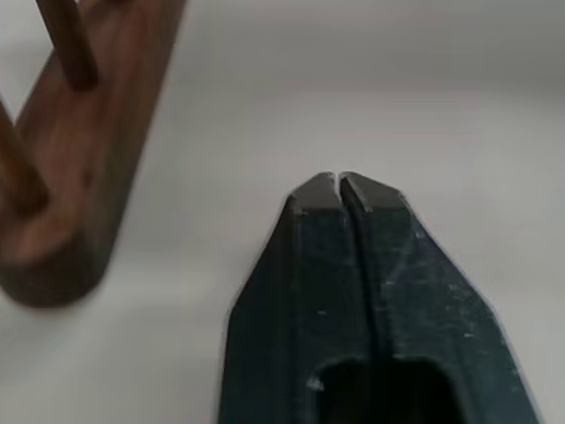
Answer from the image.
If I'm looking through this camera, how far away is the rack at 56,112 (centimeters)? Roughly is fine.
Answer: Somewhere near 14 cm.
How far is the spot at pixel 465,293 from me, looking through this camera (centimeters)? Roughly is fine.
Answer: That's 7 cm.
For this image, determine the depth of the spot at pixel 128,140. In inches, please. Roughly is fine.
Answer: I'd estimate 6 in.
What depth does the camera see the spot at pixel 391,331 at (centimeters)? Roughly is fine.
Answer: I'd say 6 cm.
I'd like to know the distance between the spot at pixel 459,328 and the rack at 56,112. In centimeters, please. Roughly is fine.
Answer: About 11 cm, straight-line.
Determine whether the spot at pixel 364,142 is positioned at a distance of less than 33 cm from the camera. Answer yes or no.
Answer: Yes
